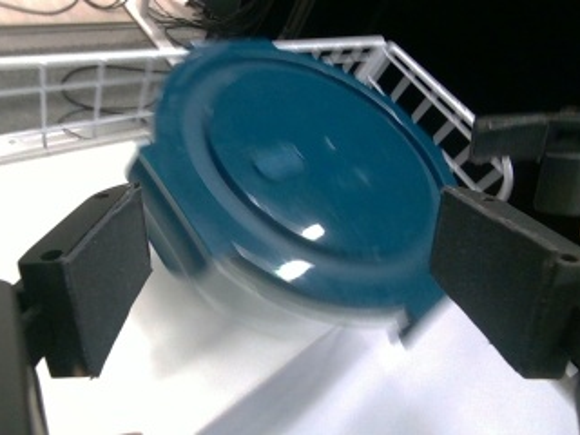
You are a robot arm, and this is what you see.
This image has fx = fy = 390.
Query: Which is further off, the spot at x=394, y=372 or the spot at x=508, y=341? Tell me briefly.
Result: The spot at x=394, y=372, by depth.
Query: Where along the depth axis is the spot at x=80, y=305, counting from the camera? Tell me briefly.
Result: 7.1 cm from the camera.
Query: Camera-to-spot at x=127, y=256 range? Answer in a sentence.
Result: It's about 9.2 cm away.
